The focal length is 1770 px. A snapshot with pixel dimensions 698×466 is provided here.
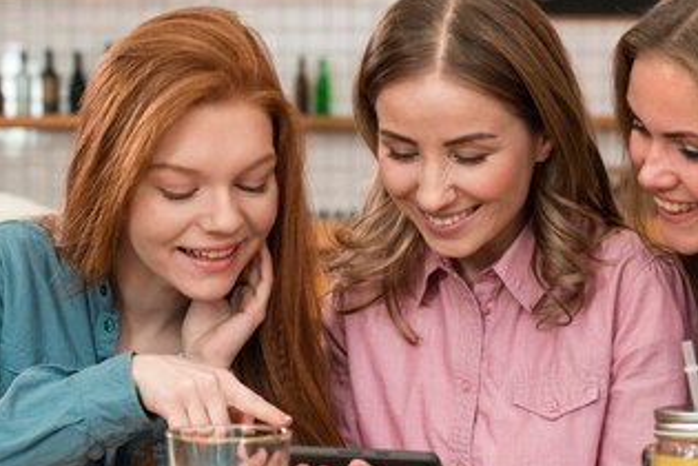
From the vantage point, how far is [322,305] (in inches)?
85.3

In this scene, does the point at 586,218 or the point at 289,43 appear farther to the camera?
the point at 289,43

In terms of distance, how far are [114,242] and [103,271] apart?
0.14ft

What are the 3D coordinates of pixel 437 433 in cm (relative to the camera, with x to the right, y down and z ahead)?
(10, 23, 204)

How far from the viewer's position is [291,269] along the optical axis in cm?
205

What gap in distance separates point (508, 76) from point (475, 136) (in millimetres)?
83

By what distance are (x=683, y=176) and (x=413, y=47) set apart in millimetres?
335

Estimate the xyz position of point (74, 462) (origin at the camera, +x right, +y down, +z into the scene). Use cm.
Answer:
(-28, 23, 181)

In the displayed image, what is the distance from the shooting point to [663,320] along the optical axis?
6.41 feet

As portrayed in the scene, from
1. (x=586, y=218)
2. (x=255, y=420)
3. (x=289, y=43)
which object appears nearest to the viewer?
(x=255, y=420)

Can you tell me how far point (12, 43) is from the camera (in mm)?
6870

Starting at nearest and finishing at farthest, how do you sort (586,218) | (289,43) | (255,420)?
1. (255,420)
2. (586,218)
3. (289,43)

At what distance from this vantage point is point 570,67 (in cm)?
203

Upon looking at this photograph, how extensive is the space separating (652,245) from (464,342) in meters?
0.24

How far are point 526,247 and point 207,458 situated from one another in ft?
2.39

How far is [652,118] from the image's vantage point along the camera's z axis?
6.27 ft

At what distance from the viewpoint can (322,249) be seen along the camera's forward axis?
2295 mm

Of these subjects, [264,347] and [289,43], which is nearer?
[264,347]

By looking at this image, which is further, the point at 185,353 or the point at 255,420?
the point at 185,353

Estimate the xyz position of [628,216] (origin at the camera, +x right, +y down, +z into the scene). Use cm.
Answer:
(34, -2, 215)

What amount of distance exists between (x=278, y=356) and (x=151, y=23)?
1.33ft

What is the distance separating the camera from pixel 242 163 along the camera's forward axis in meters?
1.94

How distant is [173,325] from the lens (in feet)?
7.04
